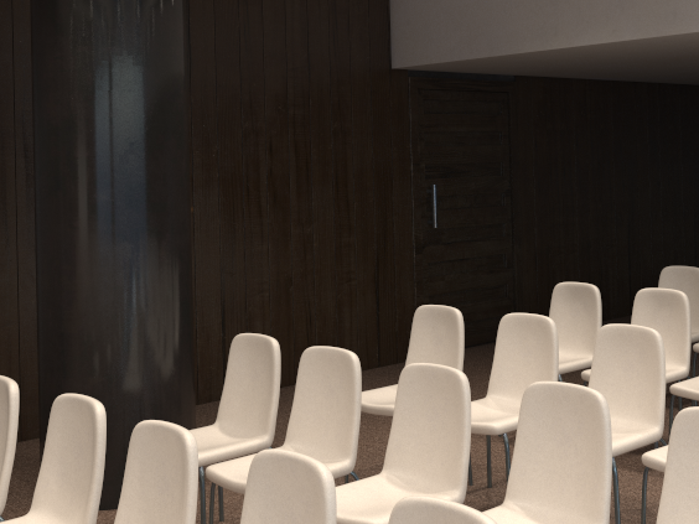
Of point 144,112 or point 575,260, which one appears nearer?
point 144,112

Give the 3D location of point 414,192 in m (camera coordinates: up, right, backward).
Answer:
(0.59, 0.55, -9.20)

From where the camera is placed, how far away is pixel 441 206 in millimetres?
9500

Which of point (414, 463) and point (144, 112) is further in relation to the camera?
point (144, 112)

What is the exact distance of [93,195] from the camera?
5498mm

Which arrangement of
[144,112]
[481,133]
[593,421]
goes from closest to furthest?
[593,421], [144,112], [481,133]

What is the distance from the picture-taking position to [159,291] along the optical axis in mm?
5651

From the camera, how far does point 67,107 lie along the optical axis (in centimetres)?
548

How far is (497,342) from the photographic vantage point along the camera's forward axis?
557 centimetres

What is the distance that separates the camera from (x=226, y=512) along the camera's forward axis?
217 inches

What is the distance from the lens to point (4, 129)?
690 cm

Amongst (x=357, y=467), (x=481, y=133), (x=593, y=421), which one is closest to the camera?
(x=593, y=421)

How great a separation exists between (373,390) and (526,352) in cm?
87

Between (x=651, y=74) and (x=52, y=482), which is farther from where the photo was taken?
(x=651, y=74)

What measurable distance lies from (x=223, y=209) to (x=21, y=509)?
2859 millimetres

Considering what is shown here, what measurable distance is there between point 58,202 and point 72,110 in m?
0.46

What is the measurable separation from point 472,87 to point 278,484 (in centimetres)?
700

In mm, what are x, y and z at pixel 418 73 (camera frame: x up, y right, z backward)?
(1615, 589, -9208)

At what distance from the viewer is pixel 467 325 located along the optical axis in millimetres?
9779

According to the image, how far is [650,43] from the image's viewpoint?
743cm

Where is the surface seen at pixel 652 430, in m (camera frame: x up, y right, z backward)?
(-0.73, 1.32, -4.77)

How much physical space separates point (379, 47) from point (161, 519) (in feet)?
19.8

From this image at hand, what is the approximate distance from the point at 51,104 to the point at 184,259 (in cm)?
104
